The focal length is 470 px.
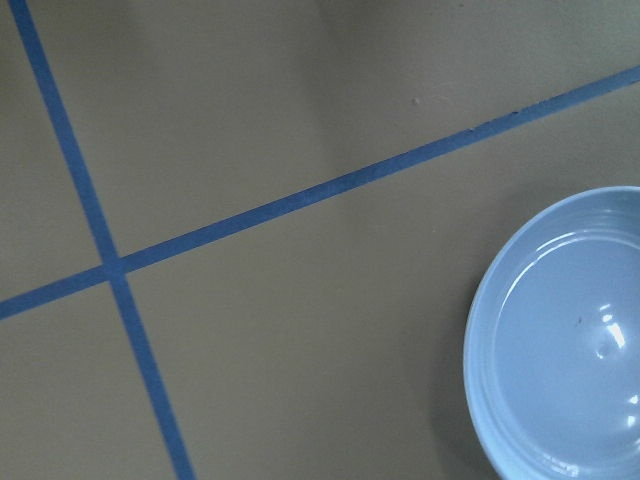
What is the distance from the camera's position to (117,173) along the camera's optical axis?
0.274m

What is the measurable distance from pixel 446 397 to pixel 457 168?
0.142m

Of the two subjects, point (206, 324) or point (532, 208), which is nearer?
point (206, 324)

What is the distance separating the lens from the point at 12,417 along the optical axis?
262 millimetres

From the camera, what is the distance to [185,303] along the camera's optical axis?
10.80 inches

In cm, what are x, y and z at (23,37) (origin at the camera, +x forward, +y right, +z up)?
(27.2, -17.5, 12.1)

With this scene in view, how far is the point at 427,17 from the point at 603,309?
214 mm

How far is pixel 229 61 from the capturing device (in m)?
0.283

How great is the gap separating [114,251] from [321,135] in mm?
141

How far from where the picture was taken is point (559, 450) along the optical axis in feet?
0.923

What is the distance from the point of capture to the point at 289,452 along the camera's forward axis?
0.276m

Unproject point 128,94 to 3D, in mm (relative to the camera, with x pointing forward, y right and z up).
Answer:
(276, -114, 88)

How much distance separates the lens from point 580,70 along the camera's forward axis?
302 millimetres

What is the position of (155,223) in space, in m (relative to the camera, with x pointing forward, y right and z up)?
(0.275, -0.097, 0.011)

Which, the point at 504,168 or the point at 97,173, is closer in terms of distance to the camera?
the point at 97,173

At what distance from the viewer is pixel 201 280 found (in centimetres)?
27.6

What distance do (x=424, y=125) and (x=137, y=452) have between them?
260mm

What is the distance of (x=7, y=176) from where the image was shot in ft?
0.879

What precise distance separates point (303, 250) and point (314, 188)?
0.038 metres

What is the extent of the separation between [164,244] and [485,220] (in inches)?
7.75
